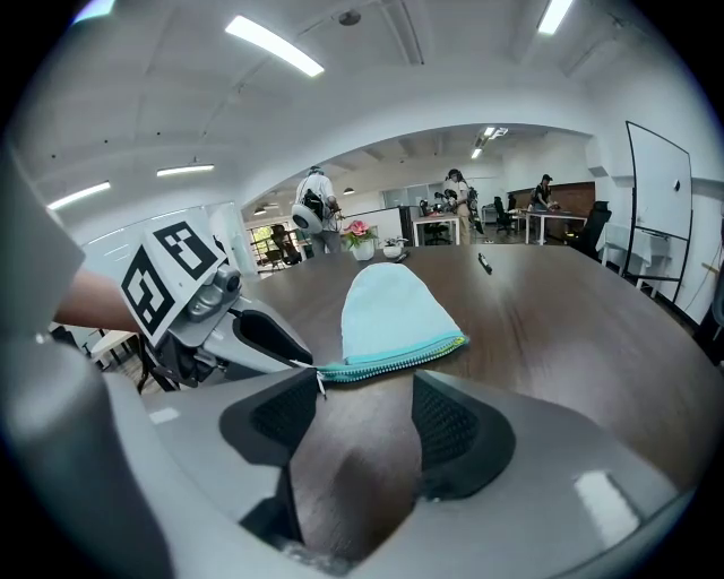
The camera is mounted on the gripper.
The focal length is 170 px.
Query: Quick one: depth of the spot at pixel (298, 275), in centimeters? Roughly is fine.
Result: 63 cm
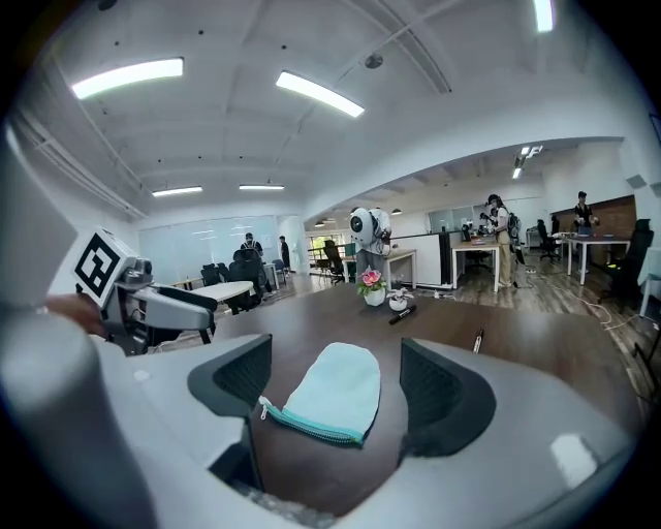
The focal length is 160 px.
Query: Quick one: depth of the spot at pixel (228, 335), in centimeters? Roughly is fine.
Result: 49 cm
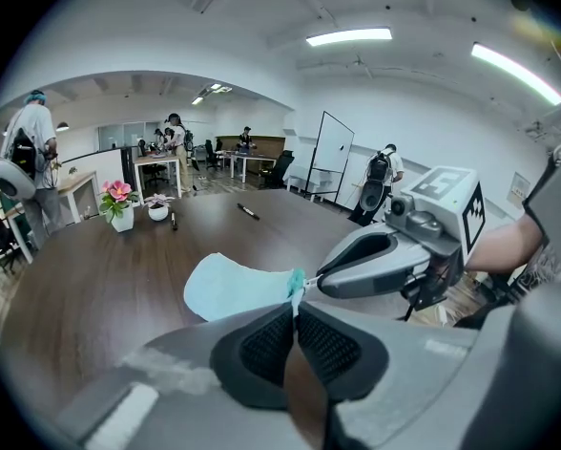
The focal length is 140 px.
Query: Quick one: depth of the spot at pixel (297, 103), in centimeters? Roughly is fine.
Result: 277 cm
